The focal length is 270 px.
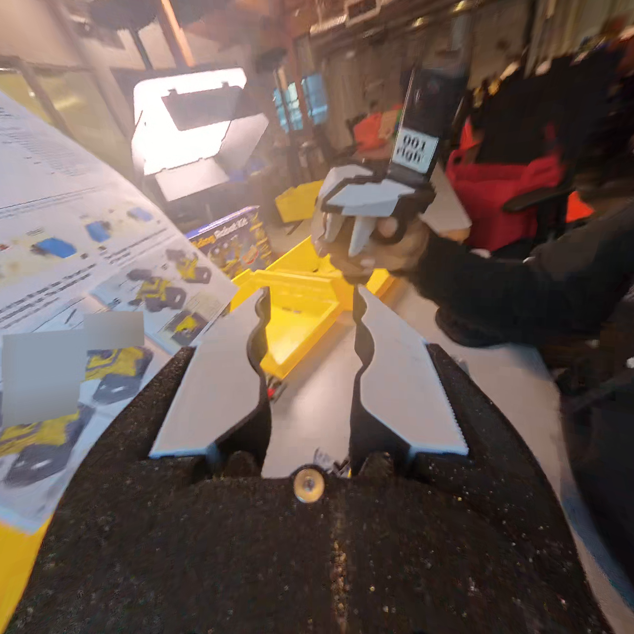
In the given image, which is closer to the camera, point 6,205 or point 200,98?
point 6,205

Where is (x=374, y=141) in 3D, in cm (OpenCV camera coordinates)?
(67.1, -202.8, 307.9)

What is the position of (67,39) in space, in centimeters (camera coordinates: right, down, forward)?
(-297.6, -331.5, 317.3)

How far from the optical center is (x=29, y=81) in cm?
292.3

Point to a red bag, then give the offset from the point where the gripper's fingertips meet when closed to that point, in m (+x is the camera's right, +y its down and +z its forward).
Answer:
(497, 199), offset (0.653, -0.412, 0.812)

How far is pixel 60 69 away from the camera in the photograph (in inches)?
124.95

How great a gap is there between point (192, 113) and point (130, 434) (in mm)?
555

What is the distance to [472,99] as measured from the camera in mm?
3794

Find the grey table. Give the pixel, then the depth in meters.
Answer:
[309, 411], 0.438 meters

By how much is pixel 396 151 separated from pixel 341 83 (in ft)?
20.741

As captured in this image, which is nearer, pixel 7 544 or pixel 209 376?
pixel 209 376

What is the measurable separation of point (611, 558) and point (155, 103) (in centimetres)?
81.8

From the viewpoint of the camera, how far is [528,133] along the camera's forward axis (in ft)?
3.542

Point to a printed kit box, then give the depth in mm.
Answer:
[236, 239], 741 mm

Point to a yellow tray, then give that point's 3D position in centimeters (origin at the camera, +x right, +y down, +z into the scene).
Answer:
[298,326], at (-4.4, 2.2, 63.2)

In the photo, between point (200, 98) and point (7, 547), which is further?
point (200, 98)

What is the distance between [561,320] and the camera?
34.2 centimetres

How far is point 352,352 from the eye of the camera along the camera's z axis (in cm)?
52.4

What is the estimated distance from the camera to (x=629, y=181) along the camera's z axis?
2.427 m

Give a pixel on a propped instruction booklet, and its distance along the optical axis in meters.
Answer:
(68, 239), 0.313 meters

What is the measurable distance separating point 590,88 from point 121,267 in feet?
4.846

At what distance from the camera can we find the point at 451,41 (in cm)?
447.3
